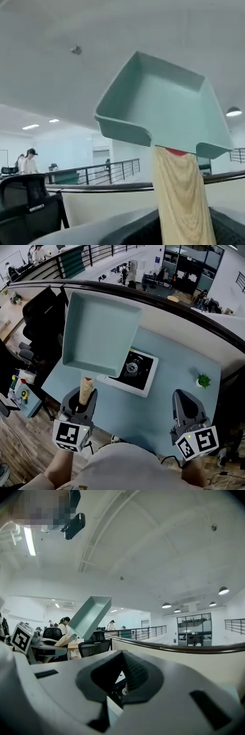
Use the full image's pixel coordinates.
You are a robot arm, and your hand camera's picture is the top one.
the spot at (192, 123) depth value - 0.18m
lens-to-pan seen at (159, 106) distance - 0.21m
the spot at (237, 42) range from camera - 2.12m
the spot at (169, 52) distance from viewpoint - 3.03m
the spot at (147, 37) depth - 2.71m
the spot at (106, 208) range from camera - 0.82m
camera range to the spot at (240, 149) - 4.85m
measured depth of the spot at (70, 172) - 3.38m
